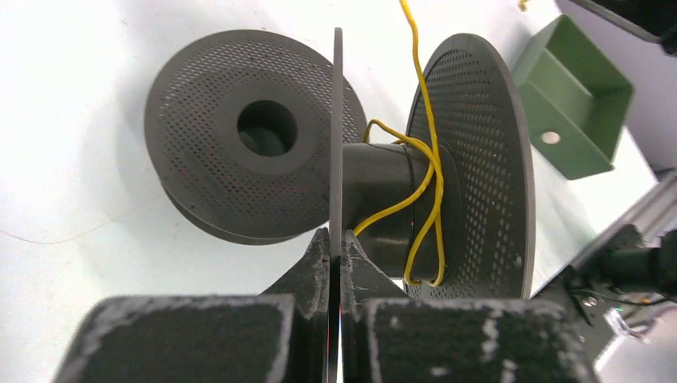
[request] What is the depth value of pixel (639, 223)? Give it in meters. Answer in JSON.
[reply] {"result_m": 0.578}
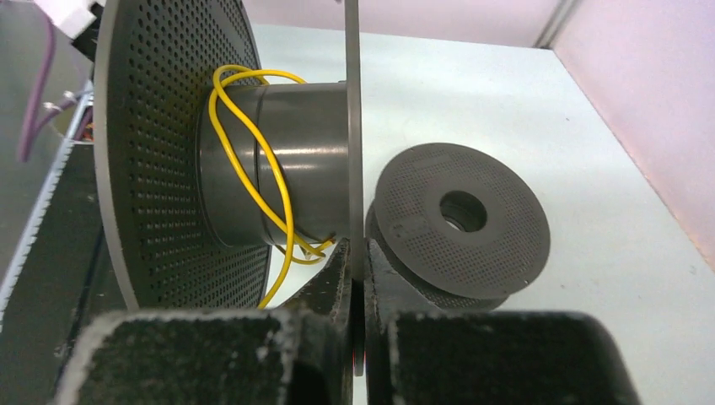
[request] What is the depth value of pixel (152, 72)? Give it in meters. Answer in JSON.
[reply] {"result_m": 0.125}
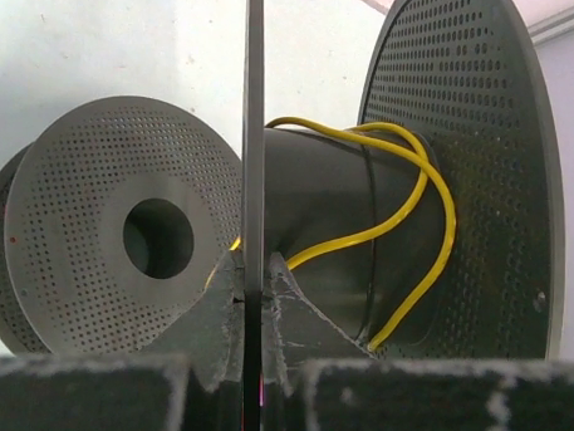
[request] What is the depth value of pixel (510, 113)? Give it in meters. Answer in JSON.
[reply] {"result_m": 0.134}
